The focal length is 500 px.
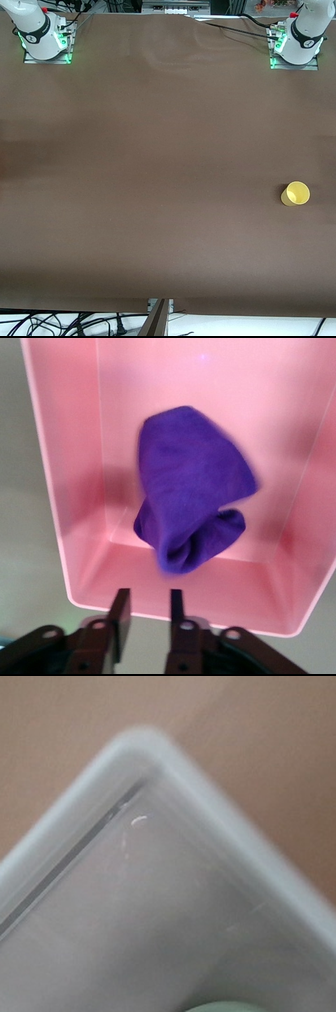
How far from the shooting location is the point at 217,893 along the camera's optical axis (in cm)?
30.2

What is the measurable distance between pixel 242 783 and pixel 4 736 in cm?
13.7

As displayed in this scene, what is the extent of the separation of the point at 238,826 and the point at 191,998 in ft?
0.363

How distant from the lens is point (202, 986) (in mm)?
308

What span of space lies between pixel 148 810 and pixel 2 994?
0.144m

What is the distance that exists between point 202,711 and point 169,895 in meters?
0.108

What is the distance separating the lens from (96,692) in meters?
0.292

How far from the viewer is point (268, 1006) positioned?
1.016 feet

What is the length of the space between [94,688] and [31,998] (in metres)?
0.186

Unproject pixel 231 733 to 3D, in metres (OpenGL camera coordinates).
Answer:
(0.037, 0.063, -0.294)

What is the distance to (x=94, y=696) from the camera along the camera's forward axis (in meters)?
0.292

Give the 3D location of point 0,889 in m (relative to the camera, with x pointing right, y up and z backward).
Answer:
(-0.094, -0.026, -0.290)

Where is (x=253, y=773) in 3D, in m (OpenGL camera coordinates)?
(0.050, 0.040, -0.296)

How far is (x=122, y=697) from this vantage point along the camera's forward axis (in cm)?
29.2

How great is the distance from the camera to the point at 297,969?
1.008ft

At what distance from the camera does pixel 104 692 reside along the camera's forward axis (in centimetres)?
29.2

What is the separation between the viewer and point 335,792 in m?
0.298

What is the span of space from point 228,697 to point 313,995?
18.9cm
